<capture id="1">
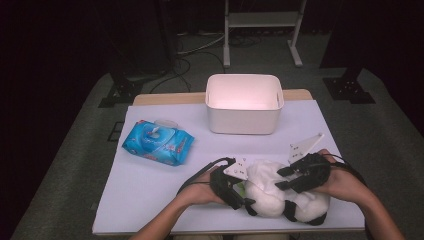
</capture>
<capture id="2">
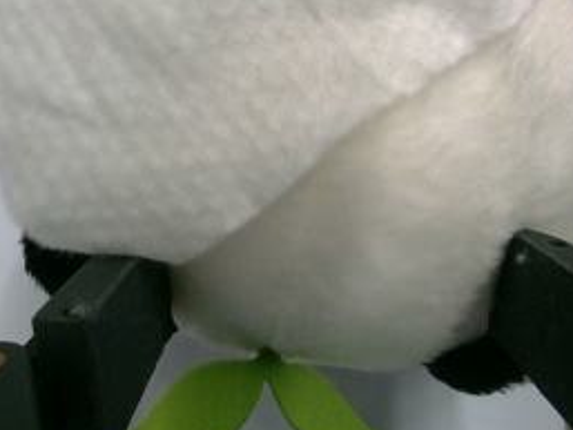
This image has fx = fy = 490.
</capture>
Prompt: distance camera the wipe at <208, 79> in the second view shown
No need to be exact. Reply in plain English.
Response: 7 centimetres from the camera.

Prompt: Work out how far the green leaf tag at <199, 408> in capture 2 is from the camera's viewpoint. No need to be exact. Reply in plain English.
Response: 9 centimetres.

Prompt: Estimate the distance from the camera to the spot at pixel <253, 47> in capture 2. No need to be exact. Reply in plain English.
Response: The depth is 8 centimetres.

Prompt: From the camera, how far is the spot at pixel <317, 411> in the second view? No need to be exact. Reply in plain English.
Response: 10 centimetres, roughly.

